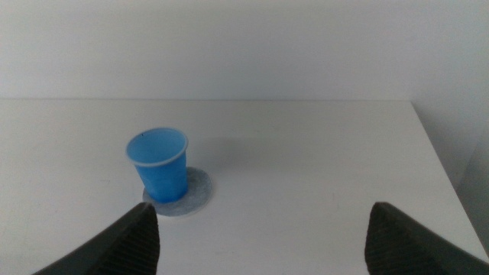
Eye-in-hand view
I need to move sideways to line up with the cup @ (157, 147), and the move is 11.4 cm left.
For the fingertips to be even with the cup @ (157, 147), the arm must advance 28.9 cm.
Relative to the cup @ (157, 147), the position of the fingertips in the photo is lower.
